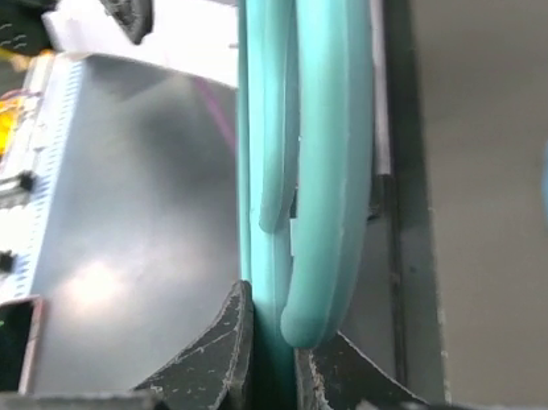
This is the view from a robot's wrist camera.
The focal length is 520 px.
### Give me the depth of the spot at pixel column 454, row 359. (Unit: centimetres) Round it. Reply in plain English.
In this image, the depth of the spot at pixel column 454, row 359 is roughly 42 cm.

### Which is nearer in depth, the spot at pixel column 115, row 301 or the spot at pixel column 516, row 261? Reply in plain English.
For the spot at pixel column 115, row 301 versus the spot at pixel column 516, row 261, closer to the camera is the spot at pixel column 516, row 261.

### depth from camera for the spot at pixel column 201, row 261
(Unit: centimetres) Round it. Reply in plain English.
Judging by eye, the spot at pixel column 201, row 261 is 57 cm from the camera.

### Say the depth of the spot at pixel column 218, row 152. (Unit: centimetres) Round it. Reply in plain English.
The distance between the lens and the spot at pixel column 218, row 152 is 62 cm.

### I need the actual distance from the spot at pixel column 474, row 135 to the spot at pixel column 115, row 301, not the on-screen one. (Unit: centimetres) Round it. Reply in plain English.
A straight line from the spot at pixel column 474, row 135 to the spot at pixel column 115, row 301 would be 43 cm long.

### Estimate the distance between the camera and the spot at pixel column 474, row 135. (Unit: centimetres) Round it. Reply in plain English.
Seen from the camera, the spot at pixel column 474, row 135 lies at a depth of 50 cm.

